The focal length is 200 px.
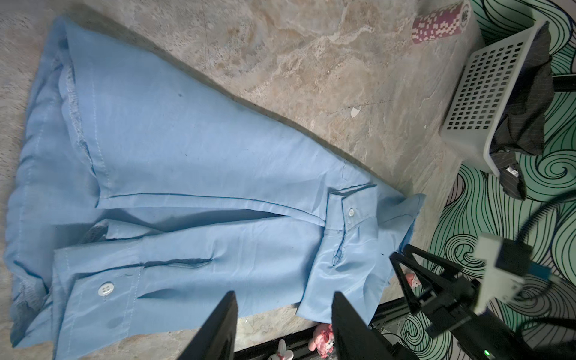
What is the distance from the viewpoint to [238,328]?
309 mm

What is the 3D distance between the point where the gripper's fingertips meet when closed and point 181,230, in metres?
0.151

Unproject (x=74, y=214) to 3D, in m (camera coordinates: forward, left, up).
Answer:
(0.163, 0.170, -0.022)

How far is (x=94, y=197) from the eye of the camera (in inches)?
6.61

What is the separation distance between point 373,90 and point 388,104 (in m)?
0.051

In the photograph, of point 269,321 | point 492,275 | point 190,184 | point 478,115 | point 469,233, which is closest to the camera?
point 190,184

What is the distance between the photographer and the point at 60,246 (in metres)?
0.165

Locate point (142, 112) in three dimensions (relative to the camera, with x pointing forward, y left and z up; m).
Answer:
(0.169, 0.118, 0.057)

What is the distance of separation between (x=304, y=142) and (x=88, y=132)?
21.0cm

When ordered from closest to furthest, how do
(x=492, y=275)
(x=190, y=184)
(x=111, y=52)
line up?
(x=111, y=52), (x=190, y=184), (x=492, y=275)

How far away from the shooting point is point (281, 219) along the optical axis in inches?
10.83

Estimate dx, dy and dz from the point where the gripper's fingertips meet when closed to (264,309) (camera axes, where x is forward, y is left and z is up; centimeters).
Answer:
(20.3, 2.8, -12.1)

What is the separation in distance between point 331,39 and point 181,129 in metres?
0.221

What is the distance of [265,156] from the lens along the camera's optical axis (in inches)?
9.67

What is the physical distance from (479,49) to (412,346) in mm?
885

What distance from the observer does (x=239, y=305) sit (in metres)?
0.273

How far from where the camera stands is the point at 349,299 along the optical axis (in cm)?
41.8

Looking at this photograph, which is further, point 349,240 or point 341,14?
point 349,240

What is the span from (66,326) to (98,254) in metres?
0.062

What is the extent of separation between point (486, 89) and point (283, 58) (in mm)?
470

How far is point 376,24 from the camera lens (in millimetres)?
301

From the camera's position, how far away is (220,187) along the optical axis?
22.7 centimetres

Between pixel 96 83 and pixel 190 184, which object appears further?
pixel 190 184

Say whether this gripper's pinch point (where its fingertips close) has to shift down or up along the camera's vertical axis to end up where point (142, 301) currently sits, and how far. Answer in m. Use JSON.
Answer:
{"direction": "down", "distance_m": 0.062}

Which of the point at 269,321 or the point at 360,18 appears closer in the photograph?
the point at 360,18

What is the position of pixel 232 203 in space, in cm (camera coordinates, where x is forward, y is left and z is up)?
(23.7, 6.0, -2.0)

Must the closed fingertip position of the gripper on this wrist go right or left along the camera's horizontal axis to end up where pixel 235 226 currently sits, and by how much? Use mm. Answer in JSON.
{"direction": "left", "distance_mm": 56}
